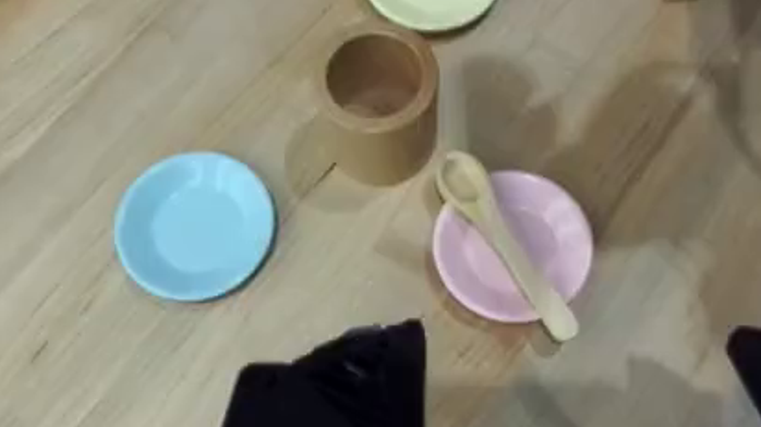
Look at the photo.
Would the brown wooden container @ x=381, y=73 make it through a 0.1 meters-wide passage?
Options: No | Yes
Yes
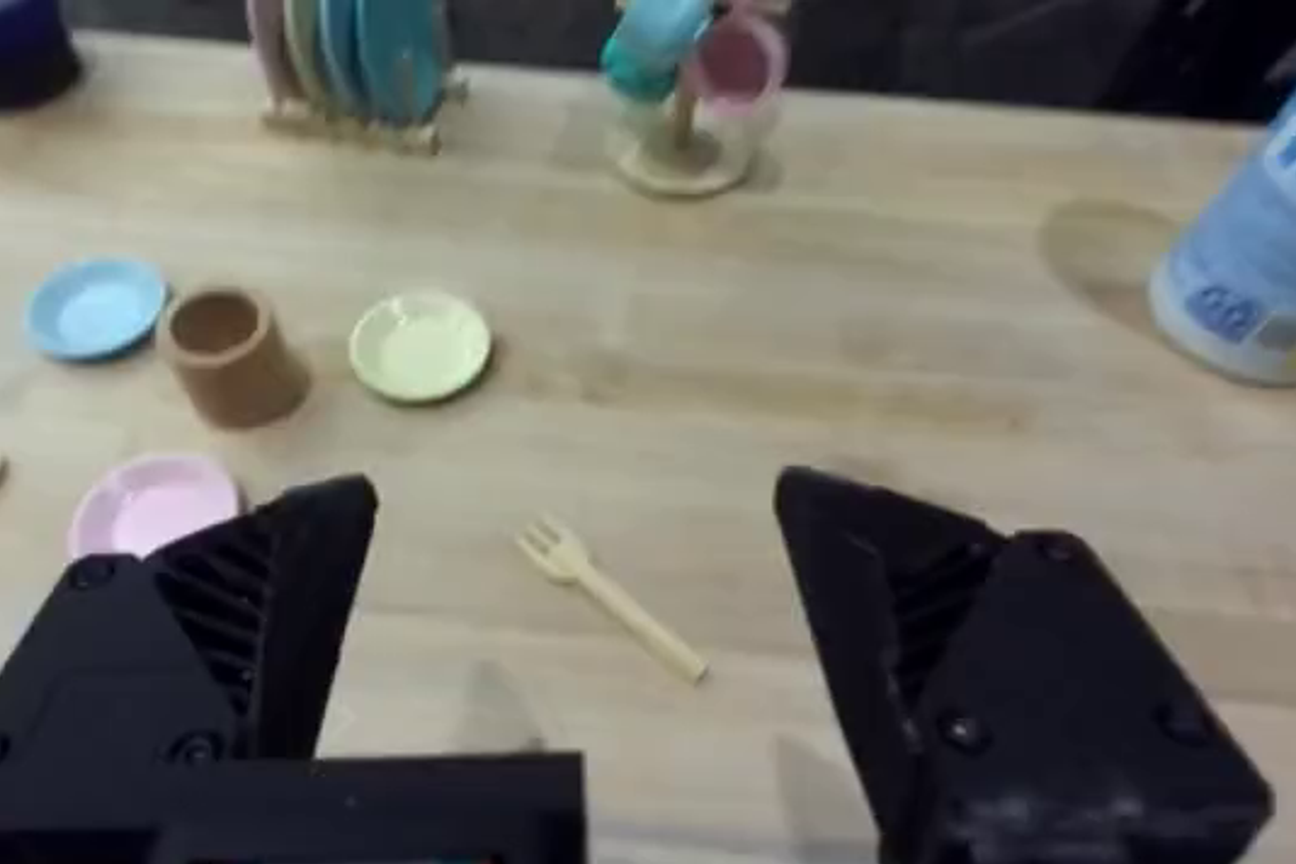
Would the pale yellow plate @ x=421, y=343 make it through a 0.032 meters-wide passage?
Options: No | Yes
No
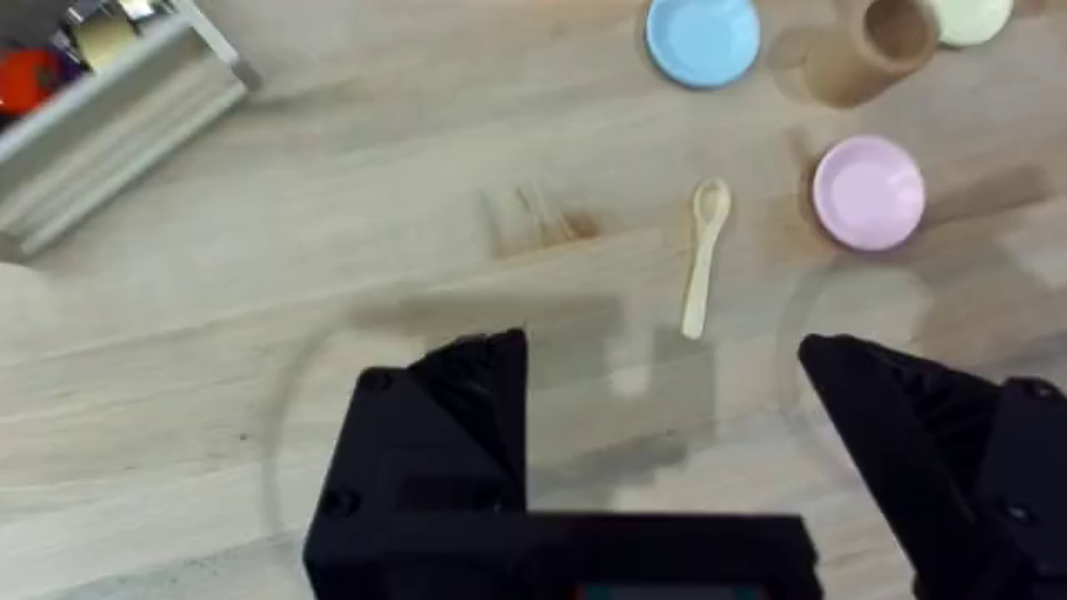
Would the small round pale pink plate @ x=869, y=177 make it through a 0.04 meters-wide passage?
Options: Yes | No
No
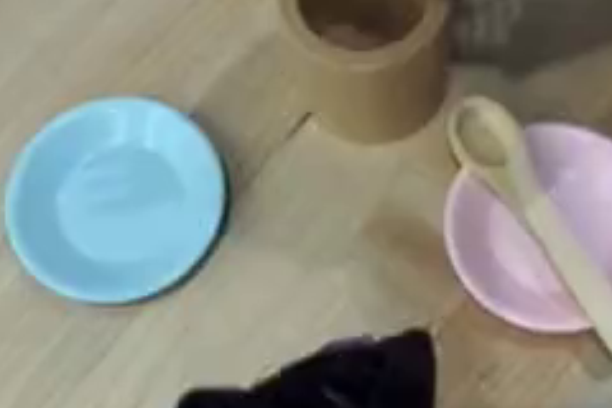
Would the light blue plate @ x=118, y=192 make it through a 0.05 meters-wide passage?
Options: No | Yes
No
